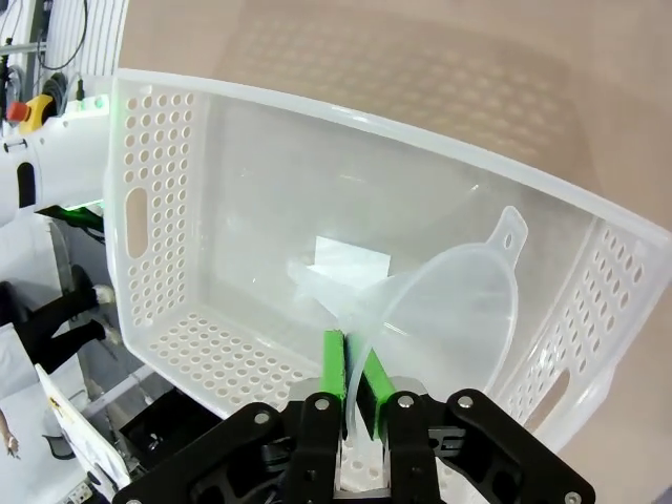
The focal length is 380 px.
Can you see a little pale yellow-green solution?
No.
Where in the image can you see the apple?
Not visible.
